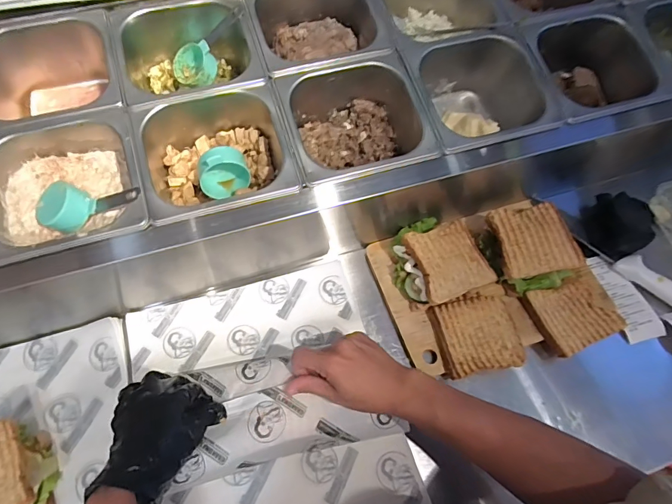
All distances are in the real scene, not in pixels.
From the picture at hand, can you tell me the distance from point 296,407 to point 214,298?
7.66 inches

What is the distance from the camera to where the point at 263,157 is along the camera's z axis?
528 mm

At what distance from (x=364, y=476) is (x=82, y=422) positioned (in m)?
0.342

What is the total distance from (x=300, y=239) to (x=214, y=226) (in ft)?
0.566

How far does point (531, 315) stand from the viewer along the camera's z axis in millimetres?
570

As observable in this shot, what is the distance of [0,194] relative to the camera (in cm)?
44.8

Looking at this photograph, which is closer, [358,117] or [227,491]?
[227,491]

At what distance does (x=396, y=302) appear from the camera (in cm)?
57.3

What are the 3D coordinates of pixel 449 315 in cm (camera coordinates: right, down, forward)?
(14.8, 8.4, 55.4)

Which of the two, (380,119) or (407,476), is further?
(380,119)

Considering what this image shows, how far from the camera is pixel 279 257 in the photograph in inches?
23.27

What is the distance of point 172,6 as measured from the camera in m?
0.537

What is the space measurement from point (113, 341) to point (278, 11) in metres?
0.521

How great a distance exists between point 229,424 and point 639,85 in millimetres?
718

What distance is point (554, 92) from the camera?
1.820 feet

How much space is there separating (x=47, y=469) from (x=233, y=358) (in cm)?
23.5

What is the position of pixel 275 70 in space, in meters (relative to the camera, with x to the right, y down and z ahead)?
(-0.078, -0.231, 0.520)

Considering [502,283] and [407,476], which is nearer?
[407,476]

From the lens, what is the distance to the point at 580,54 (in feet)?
2.117

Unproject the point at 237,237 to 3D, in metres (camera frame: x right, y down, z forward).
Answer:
(-0.143, -0.020, 0.583)

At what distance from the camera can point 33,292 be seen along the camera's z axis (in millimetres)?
540

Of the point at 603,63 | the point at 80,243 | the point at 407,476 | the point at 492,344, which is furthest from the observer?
the point at 603,63

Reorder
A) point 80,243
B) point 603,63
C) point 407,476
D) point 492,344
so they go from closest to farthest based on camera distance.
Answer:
point 80,243 → point 407,476 → point 492,344 → point 603,63
